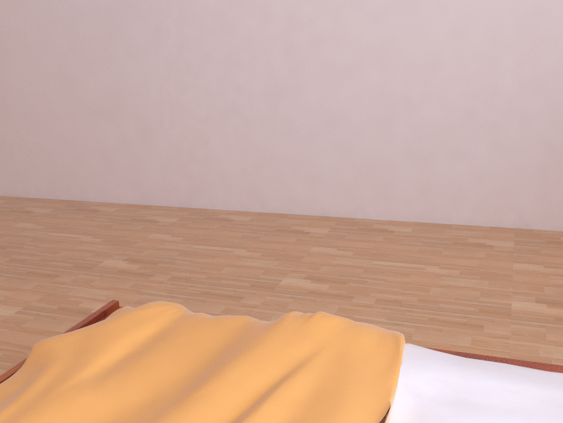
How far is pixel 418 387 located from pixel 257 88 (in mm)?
2252

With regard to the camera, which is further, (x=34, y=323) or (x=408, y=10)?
(x=408, y=10)

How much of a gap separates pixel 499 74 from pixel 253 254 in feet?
4.31

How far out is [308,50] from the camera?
2.95 metres

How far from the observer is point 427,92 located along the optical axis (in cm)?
282

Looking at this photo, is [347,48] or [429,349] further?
[347,48]

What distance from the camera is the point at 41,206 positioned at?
359cm

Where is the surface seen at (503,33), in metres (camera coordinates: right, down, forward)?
(0.94, -0.76, 2.64)

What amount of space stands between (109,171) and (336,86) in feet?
4.70

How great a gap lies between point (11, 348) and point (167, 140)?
1659 millimetres

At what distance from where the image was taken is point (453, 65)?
275 centimetres

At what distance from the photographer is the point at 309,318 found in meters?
1.25

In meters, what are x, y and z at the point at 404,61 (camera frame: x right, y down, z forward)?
(0.56, -0.68, 2.81)

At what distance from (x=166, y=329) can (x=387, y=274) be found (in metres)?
1.26

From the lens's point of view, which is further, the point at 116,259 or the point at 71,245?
the point at 71,245

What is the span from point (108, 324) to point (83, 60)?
8.14ft

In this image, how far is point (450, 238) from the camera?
9.02 feet

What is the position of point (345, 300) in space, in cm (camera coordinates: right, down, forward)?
(22, 31, 217)

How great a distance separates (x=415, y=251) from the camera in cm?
261

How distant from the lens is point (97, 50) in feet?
11.0

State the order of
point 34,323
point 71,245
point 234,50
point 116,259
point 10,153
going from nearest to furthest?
point 34,323, point 116,259, point 71,245, point 234,50, point 10,153

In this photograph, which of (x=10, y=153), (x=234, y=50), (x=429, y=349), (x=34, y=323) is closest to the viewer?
(x=429, y=349)

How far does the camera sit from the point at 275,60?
302 cm
